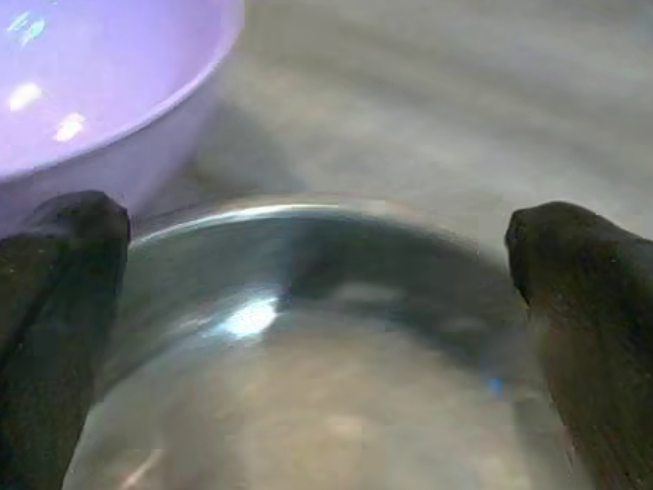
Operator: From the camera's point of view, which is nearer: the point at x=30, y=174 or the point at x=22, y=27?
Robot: The point at x=30, y=174
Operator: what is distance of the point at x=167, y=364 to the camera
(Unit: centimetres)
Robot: Around 12.6cm
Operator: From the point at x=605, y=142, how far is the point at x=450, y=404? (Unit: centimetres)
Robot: Around 15.7cm
